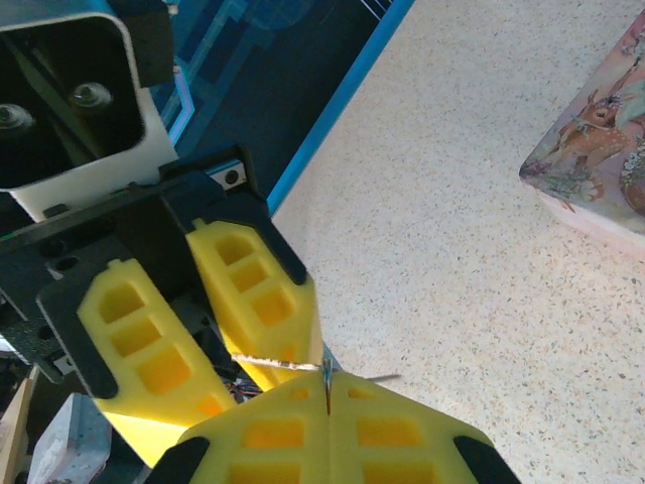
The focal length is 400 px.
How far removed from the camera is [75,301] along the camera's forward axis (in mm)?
104

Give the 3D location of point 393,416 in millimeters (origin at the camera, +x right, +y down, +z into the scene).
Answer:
(13, 31, 71)

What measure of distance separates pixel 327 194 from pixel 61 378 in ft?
1.758

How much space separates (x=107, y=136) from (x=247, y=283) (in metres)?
0.061

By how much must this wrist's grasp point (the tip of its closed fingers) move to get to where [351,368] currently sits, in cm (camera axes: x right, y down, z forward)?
(3.2, 11.5, 38.9)

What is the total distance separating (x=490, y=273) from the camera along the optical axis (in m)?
0.396

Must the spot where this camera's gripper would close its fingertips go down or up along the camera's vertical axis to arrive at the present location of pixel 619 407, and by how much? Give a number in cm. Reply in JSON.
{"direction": "down", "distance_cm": 8.4}

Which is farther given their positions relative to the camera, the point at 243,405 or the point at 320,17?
the point at 320,17

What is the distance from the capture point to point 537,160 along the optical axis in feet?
1.011

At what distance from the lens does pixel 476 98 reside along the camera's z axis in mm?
493

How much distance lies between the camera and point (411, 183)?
20.48 inches

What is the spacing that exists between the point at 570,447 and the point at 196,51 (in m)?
0.707

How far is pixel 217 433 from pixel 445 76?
0.583 meters

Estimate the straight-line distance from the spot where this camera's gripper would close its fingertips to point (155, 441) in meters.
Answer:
0.045

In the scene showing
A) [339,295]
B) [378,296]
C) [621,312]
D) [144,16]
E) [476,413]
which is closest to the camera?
[144,16]

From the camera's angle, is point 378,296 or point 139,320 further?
point 378,296

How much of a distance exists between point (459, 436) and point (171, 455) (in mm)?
45

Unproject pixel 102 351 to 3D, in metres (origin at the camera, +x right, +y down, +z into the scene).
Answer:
(-0.056, 0.026, 0.098)

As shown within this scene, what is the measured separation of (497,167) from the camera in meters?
0.434

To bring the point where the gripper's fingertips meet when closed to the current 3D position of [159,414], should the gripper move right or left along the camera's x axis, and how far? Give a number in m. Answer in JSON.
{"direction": "left", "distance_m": 0.040}

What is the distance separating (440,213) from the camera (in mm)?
468

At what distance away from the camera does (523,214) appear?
393mm

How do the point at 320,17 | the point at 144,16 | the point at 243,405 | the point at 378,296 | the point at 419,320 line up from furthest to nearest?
the point at 320,17 > the point at 378,296 > the point at 419,320 > the point at 144,16 > the point at 243,405

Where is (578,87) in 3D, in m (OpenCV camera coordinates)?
(0.261, -0.162, 0.399)

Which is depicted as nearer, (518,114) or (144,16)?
(144,16)

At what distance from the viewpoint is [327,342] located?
1.732ft

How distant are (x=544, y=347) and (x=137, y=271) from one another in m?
0.340
